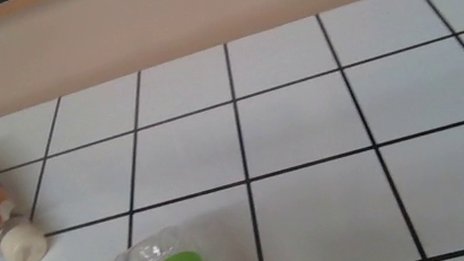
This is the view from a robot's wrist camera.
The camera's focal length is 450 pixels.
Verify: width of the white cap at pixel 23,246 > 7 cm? No.
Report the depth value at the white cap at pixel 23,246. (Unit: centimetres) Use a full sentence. The depth at the white cap at pixel 23,246 is 34.4 cm.
